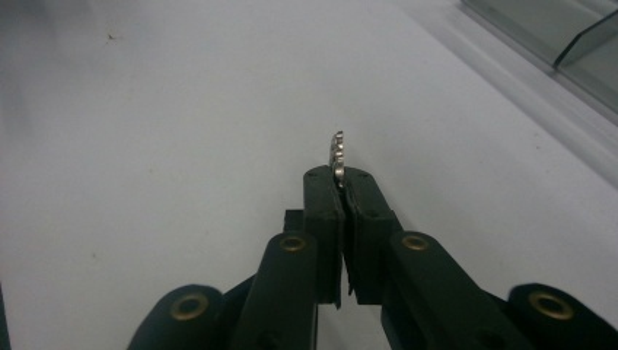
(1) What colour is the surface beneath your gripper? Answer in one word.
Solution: White
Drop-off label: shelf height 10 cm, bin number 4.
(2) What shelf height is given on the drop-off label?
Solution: 10 cm
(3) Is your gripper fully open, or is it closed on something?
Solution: It is closed on a small object held between the fingertips.
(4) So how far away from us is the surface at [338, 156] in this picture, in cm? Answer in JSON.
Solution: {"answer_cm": 10.5}
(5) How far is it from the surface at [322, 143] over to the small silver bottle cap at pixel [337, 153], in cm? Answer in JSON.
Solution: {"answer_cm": 3.9}
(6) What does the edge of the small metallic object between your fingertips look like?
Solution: Its edge is ridged and wavy.
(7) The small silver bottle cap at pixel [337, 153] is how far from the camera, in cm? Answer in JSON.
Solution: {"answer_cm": 10.7}
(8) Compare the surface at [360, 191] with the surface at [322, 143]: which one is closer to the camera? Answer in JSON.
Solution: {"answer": "surface at [360, 191]"}
